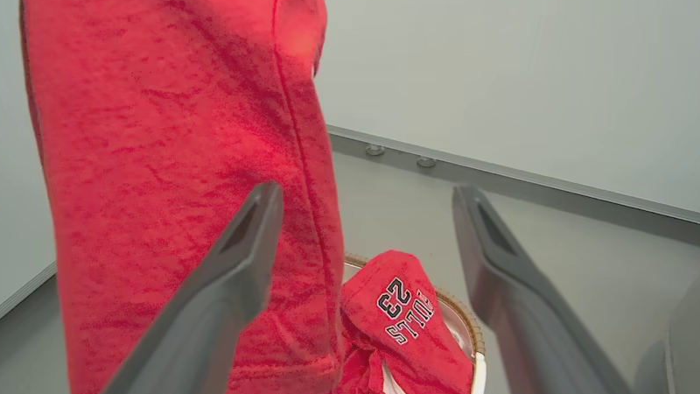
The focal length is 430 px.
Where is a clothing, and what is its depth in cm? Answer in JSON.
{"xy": [174, 5], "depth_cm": 12.7}
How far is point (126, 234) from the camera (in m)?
0.127
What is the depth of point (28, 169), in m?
0.529
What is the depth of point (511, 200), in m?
0.765
